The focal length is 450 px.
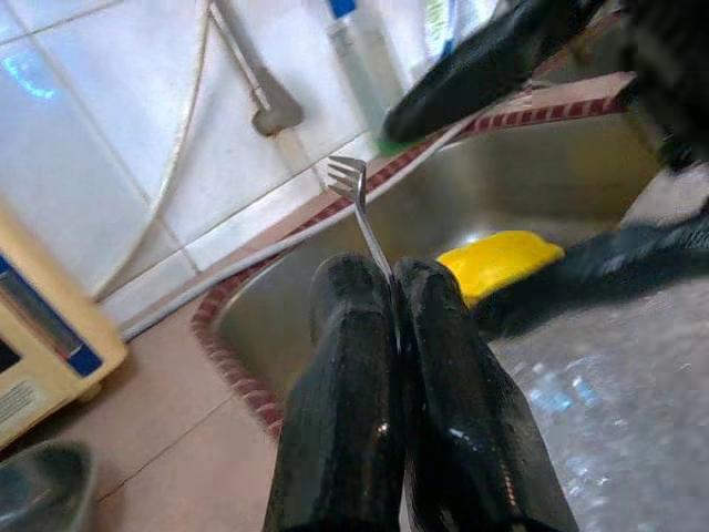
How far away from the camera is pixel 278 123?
19.59 inches

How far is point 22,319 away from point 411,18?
59.9 cm

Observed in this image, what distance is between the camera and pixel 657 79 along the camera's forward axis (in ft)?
0.44

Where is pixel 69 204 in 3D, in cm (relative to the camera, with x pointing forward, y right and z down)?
(44.0, -29.0, -5.8)

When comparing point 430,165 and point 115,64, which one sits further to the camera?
point 430,165

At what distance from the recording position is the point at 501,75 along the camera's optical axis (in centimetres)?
15.7

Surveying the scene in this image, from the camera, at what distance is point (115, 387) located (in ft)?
1.17

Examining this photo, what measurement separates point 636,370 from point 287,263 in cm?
37.4

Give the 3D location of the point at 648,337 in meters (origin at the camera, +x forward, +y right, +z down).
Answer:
(0.140, 0.091, 0.024)

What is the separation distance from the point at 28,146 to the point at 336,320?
48.1cm

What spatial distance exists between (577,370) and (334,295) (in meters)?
0.10

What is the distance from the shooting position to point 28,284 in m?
0.29

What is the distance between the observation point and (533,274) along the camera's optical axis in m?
0.13

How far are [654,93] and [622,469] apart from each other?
4.46 inches

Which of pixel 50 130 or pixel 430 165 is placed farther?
pixel 430 165

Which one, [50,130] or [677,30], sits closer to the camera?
[677,30]

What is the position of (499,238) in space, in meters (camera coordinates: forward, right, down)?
(0.486, 0.152, -0.026)

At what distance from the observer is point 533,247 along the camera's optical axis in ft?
1.48

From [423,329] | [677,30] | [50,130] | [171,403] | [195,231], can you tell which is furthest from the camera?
[195,231]

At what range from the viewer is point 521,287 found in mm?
131

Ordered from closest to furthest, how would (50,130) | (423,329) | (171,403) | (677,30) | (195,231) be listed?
(423,329), (677,30), (171,403), (50,130), (195,231)

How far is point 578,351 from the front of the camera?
0.14m

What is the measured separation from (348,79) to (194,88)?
0.19m
